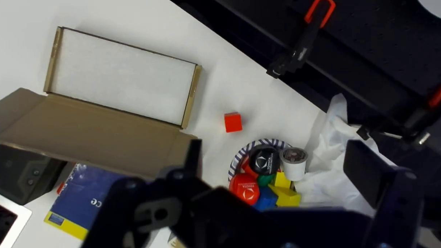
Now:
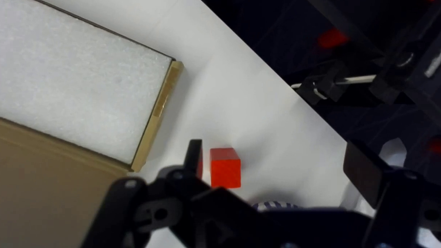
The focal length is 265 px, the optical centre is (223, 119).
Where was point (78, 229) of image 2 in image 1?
[163, 153]
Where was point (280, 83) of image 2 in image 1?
[262, 70]
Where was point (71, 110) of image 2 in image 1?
[146, 99]
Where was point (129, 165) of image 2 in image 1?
[180, 125]
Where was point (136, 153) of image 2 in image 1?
[183, 119]
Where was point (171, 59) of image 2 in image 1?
[195, 64]
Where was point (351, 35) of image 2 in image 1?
[279, 43]
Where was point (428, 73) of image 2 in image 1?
[299, 59]
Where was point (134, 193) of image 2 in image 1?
on the gripper
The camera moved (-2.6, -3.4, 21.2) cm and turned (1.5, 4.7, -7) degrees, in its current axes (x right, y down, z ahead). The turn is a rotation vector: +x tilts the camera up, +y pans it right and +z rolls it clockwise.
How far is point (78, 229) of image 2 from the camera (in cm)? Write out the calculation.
Match in image 1: (163, 153)
Lens distortion: small
Without the rotation = (163, 153) rotated by (-1.5, -4.7, 7) degrees = (135, 152)
Shift in y = 152 - 229 = -77 px
Pixels from centre = 152 - 119 = 33 px
Depth = (focal length * move down - pixels from centre * move ahead) / shift = (265 * (-3.4) - 33 * 21.2) / (-77) = (-901 - 699.6) / (-77) = -1600.6 / (-77) = 20.8 cm
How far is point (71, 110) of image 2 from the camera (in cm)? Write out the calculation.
Match in image 1: (146, 99)
Lens distortion: small
Without the rotation = (146, 99) rotated by (-1.5, -4.7, 7) degrees = (125, 95)
Shift in x = 125 - 71 = 54 px
Pixels from centre = 125 - 223 = -98 px
Depth = (focal length * move right - pixels from centre * move ahead) / shift = (265 * (-2.6) - (-98) * 21.2) / 54 = (-689 - (-2077.6)) / 54 = 1388.6 / 54 = 25.7 cm
